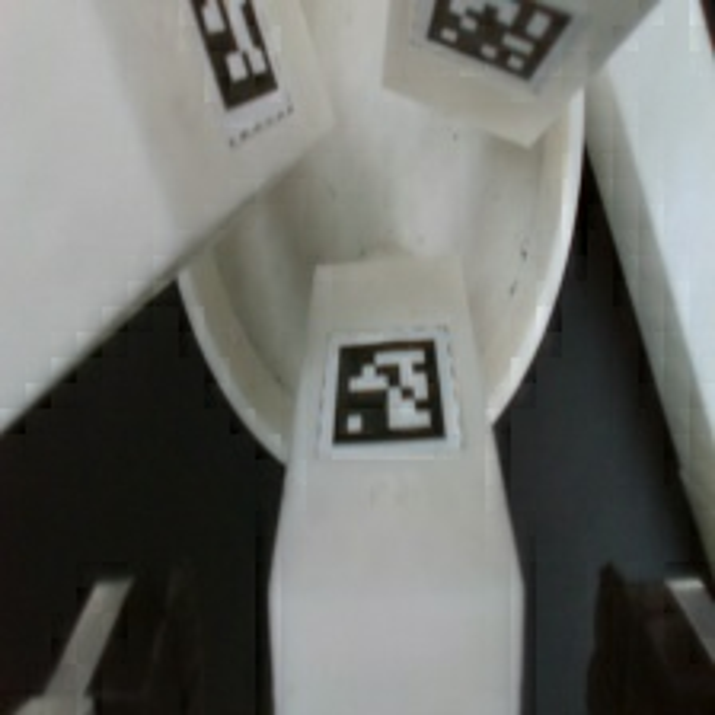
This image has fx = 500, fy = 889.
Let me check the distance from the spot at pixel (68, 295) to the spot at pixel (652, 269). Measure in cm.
12.7 centimetres or so.

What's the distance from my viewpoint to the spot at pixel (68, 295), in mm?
The depth is 65 millimetres.

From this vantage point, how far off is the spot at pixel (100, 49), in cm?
It's 6.0 centimetres away.

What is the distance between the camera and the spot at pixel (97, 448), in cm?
It's 16.9 centimetres away.

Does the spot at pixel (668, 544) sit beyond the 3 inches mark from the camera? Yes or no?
yes

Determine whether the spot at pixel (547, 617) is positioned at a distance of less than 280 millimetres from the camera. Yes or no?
yes

